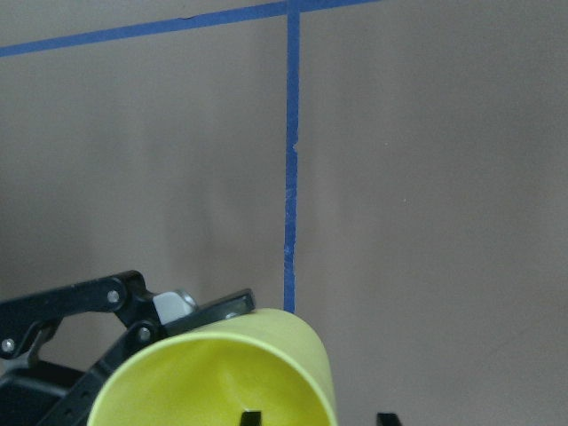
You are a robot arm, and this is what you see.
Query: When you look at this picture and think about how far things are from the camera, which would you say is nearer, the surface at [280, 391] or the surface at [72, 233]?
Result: surface at [280, 391]
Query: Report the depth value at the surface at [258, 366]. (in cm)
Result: 20.3
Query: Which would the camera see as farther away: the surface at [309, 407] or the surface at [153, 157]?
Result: surface at [153, 157]
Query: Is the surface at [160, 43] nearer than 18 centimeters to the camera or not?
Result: no
